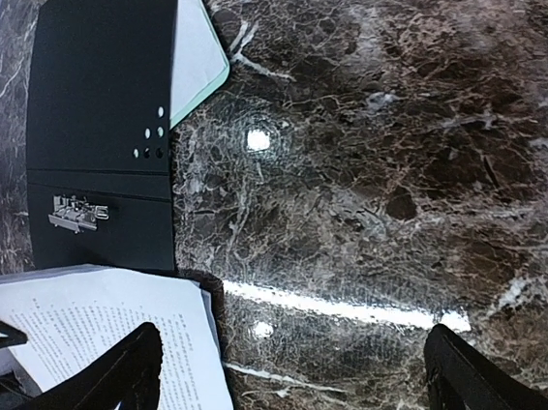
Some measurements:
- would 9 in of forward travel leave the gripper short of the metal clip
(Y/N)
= N.
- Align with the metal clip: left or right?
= left
